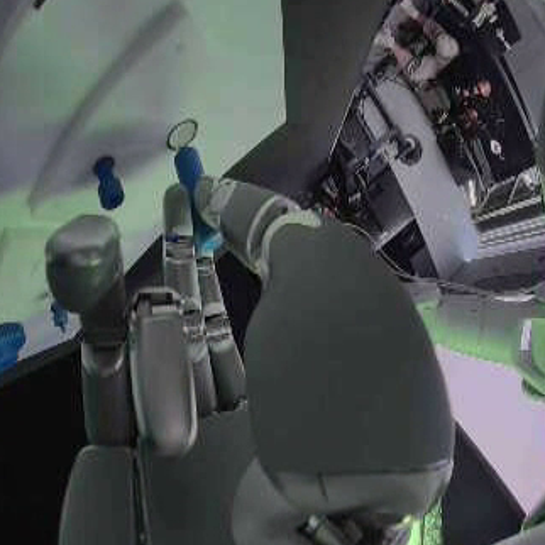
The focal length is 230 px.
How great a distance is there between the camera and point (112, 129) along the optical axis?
3.32 inches

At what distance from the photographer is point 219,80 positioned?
115 mm

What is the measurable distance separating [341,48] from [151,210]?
20.9 cm

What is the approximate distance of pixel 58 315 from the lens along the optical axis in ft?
0.453

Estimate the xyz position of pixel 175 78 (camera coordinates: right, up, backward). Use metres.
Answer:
(-0.047, 0.078, -0.091)

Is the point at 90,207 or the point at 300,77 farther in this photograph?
the point at 300,77

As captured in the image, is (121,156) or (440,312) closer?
(121,156)

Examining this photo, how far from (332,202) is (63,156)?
0.587 meters

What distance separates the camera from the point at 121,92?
74 millimetres

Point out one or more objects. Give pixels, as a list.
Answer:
- small blue peg (192, 178)

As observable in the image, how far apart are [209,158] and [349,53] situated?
163 mm

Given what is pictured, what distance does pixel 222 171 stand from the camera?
219 mm

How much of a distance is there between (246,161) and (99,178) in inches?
6.72

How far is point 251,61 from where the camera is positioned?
12.0cm

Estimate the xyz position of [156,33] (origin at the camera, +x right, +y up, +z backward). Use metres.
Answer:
(-0.046, 0.080, -0.066)

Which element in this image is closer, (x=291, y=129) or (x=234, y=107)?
(x=234, y=107)

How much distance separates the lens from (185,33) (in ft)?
0.249

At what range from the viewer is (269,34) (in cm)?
11.0
